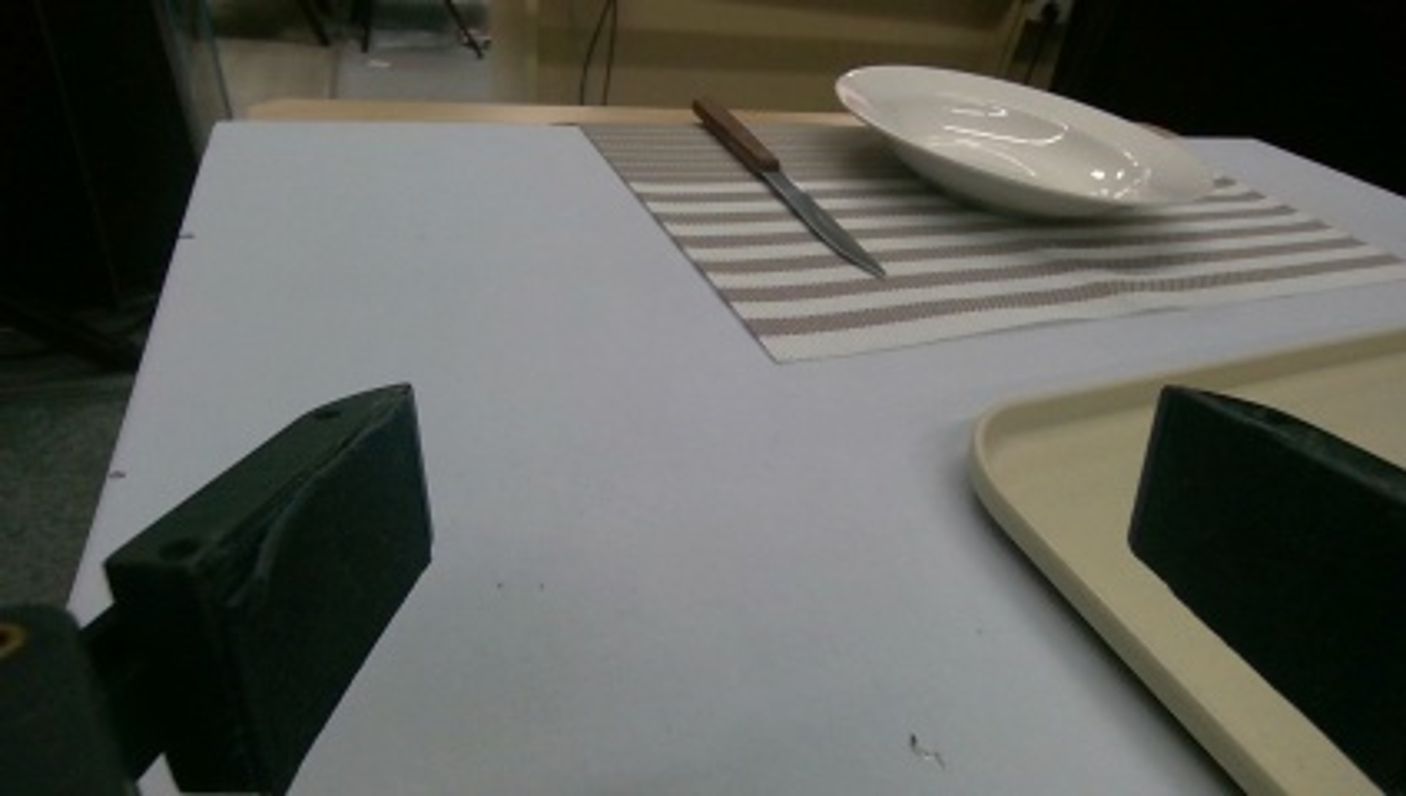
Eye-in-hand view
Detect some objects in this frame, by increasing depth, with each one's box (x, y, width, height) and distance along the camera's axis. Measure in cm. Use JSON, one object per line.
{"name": "beige tray", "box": [972, 332, 434, 461], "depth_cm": 21.7}
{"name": "striped placemat", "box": [584, 126, 822, 236], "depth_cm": 32.7}
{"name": "knife with wooden handle", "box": [693, 96, 192, 183], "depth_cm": 43.2}
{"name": "white plate", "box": [836, 66, 378, 153], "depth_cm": 46.9}

